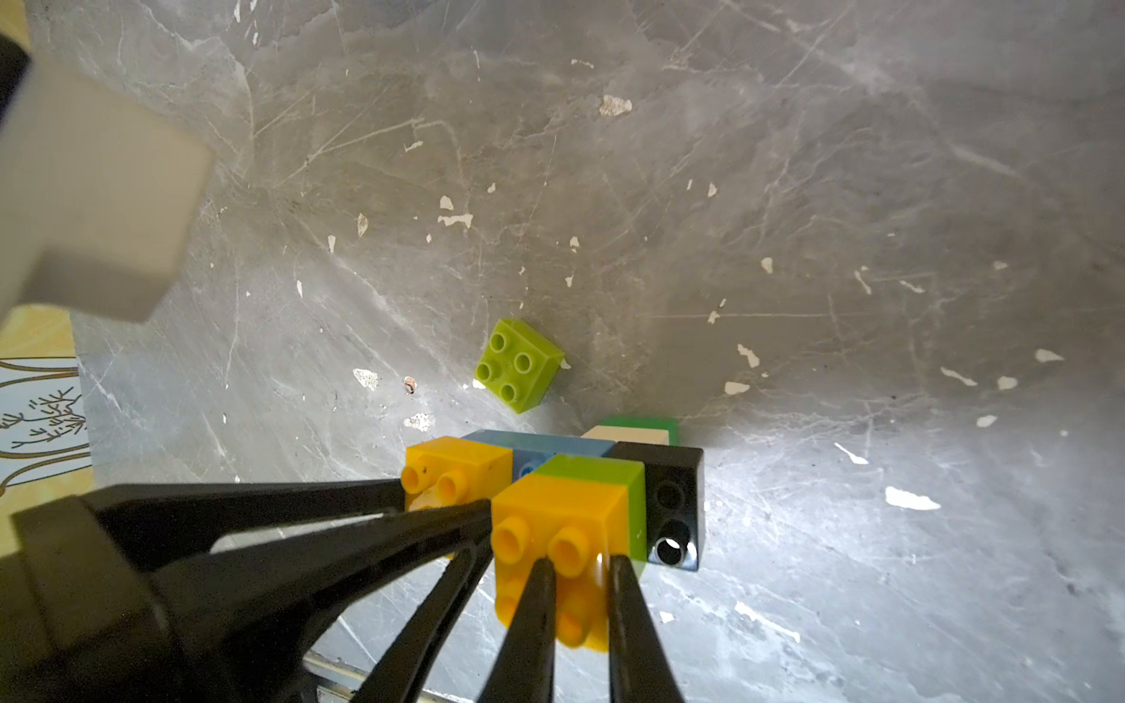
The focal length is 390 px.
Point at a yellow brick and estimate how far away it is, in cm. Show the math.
Position in the image: (454, 472)
Edge pixels: (401, 476), (511, 464)
Apparent size = sqrt((511 - 401)^2 + (476 - 464)^2) = 111 px
Real size: about 3.9 cm
Distance from the camera = focal length * real size / apparent size = 390 * 3.9 / 111 = 13.7 cm
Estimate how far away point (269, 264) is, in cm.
24.9
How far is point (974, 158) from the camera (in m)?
0.126
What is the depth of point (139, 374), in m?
0.317
